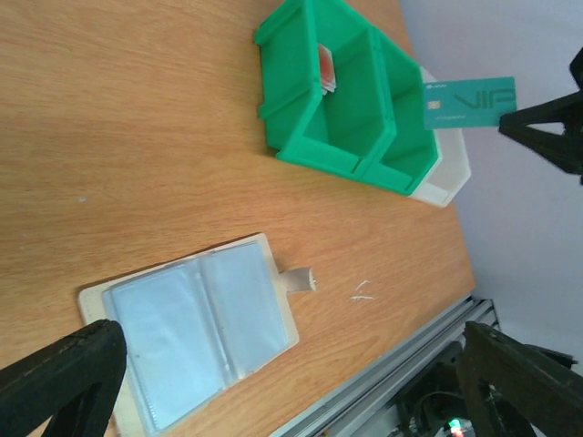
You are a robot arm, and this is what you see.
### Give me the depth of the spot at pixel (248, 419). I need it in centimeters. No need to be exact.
27 cm

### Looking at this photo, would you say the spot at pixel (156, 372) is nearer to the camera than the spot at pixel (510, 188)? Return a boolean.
true

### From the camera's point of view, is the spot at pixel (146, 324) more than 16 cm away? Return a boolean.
true

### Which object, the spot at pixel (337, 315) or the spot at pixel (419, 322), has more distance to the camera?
the spot at pixel (419, 322)

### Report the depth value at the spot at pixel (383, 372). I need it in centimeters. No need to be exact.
41 cm

